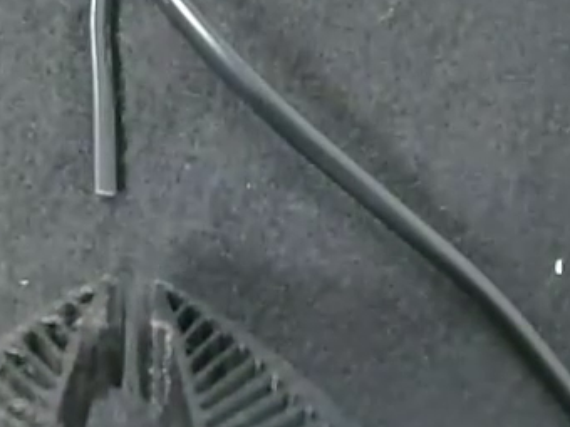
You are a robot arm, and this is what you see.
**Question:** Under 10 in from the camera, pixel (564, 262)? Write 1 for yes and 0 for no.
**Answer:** 1

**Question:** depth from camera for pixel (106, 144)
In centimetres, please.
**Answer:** The estimated depth of pixel (106, 144) from the camera is 13.6 cm.

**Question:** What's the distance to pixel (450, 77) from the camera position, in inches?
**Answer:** The z-distance from the camera to pixel (450, 77) is 5.7 in.

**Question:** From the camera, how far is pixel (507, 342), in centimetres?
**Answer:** The z-distance from the camera to pixel (507, 342) is 14.7 cm.

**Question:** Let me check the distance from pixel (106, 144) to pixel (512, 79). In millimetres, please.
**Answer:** From pixel (106, 144) to pixel (512, 79) it is 75 mm.

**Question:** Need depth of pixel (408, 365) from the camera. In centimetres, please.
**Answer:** The distance between the lens and pixel (408, 365) is 14.5 cm.

